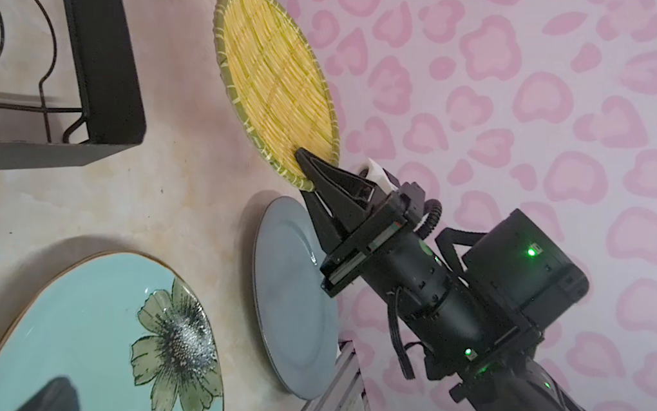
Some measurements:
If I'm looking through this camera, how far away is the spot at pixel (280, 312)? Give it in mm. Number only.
512
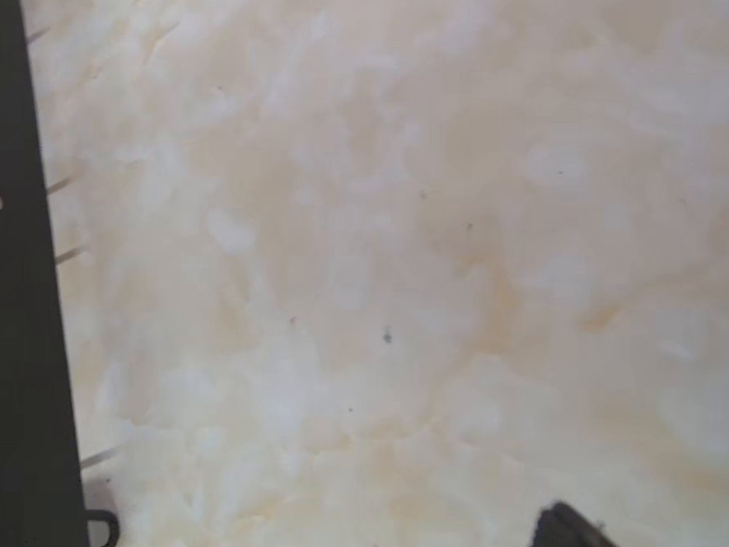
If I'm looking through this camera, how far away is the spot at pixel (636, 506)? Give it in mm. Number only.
198
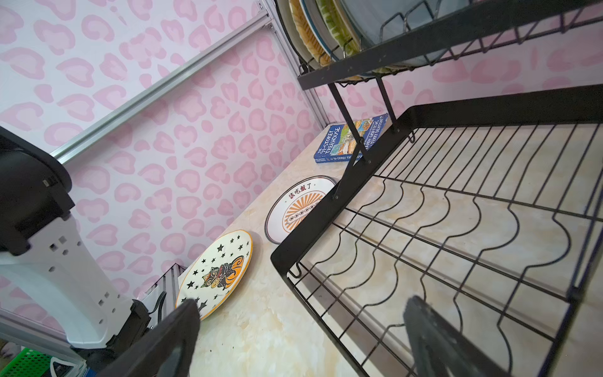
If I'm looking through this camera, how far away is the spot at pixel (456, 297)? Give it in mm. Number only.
232
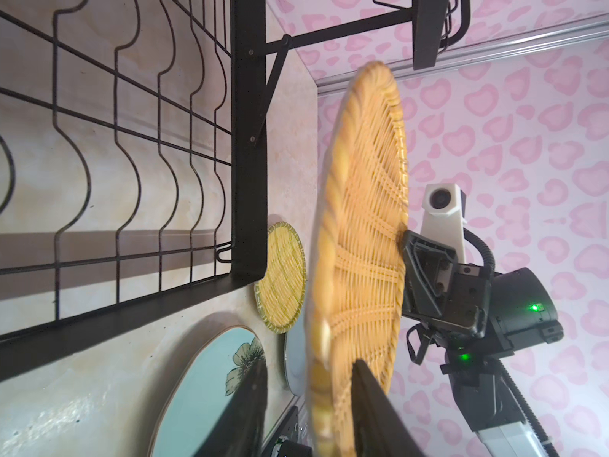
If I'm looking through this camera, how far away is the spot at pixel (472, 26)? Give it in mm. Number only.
545
